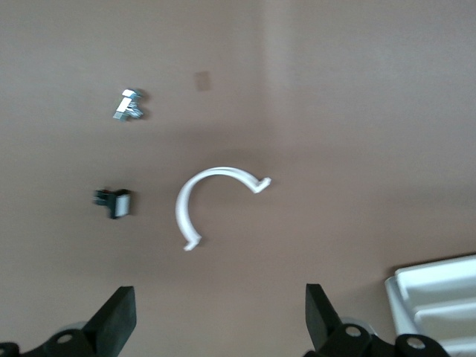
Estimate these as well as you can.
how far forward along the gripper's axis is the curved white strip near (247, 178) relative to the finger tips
Still 32.3 centimetres.
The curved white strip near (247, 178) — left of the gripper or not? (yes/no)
no
